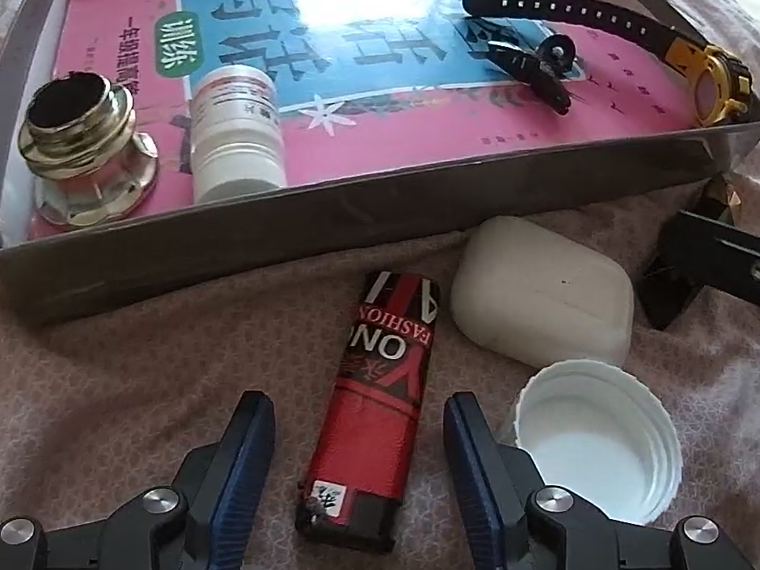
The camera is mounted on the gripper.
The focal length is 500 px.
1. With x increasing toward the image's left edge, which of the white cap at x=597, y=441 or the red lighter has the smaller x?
The white cap
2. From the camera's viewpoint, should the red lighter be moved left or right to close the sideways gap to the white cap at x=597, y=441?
Right
